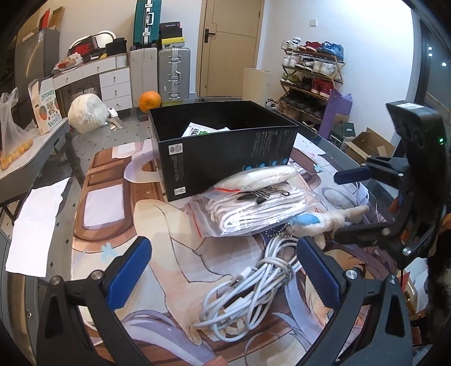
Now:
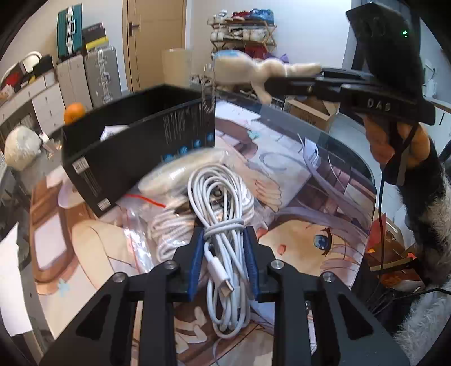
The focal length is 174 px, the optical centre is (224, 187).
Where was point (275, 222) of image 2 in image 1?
[326, 247]
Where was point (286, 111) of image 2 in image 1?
[344, 151]
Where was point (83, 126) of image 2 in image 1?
[169, 115]
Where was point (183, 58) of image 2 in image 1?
[264, 80]
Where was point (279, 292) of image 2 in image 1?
on the gripper
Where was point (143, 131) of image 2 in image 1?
[238, 139]
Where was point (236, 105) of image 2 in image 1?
[305, 137]
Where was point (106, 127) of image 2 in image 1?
[191, 123]
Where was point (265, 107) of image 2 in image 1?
[330, 145]
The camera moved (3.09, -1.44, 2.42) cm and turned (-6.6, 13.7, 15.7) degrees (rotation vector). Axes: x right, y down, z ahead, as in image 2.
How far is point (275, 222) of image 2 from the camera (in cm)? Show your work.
Match in image 1: (326, 247)
Lens distortion: too large to triangulate
Estimated depth ≈ 15.8 cm
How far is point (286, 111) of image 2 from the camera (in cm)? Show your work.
Match in image 1: (344, 151)
Lens distortion: too large to triangulate
Estimated depth ≈ 130.5 cm
